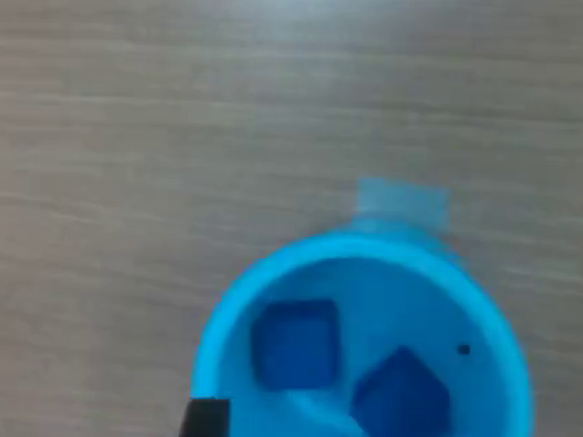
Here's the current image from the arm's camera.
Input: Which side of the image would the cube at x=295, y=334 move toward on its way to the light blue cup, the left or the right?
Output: right
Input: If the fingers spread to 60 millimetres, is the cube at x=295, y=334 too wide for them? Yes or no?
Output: no
